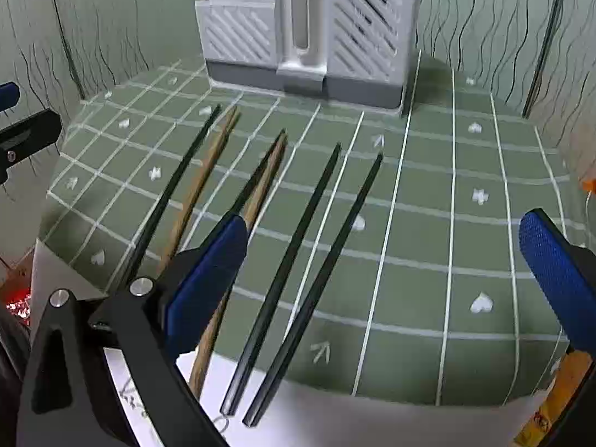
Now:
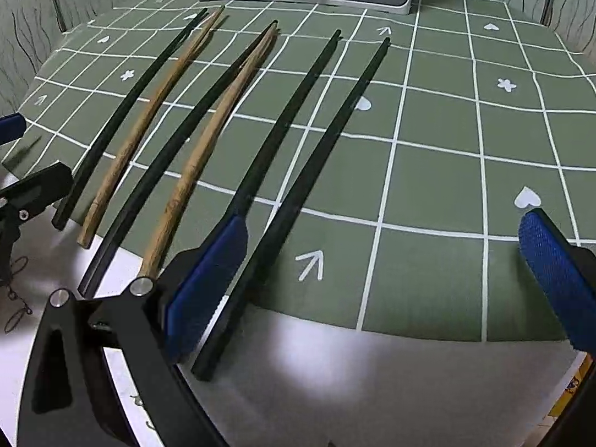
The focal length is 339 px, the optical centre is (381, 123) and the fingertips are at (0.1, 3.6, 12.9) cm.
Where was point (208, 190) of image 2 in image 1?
[243, 296]
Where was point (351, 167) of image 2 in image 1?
[348, 280]
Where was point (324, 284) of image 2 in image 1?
[330, 365]
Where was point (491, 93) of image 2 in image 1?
[465, 207]
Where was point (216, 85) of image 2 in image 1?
[238, 199]
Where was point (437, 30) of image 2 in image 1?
[426, 135]
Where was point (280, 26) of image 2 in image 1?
[288, 135]
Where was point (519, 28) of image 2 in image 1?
[501, 126]
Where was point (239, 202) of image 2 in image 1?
[267, 307]
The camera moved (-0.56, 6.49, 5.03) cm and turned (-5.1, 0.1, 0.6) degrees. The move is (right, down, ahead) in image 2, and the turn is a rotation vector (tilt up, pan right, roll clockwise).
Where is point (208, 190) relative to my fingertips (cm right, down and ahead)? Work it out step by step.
In image 1: (243, 296)
Lens distortion: too large to triangulate
Depth by eye ≈ 15.1 cm
Right of the camera ≈ -8.6 cm
Down from the camera ≈ 3.4 cm
Offset = (right, down, depth) - fingertips = (-8.6, 3.4, 15.1) - (0.1, 3.6, 12.9) = (-8.7, -0.2, 2.2) cm
Between the fingers? no
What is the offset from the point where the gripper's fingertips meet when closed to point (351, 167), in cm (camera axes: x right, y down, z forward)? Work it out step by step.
In image 1: (348, 280)
Lens distortion: too large to triangulate
Depth by eye ≈ 16.9 cm
Right of the camera = (x - centre x) * depth / focal length = (351 - 381) * 16.9 / 339 = -1.5 cm
Down from the camera = (y - centre y) * depth / focal length = (167 - 123) * 16.9 / 339 = 2.2 cm
Offset = (right, down, depth) - fingertips = (-1.5, 2.2, 16.9) - (0.1, 3.6, 12.9) = (-1.6, -1.4, 4.0) cm
Between the fingers? no
